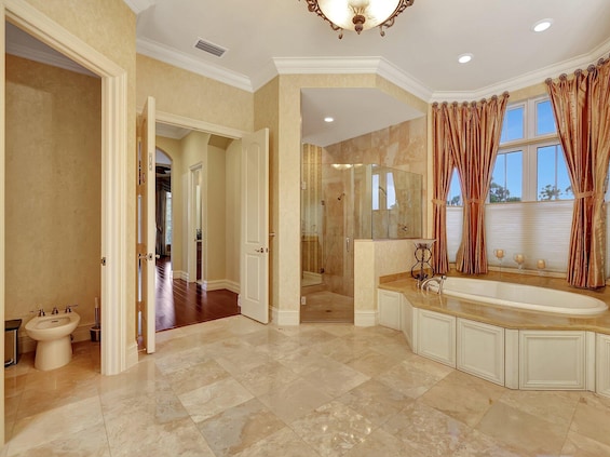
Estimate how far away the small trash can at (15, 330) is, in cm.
239.5
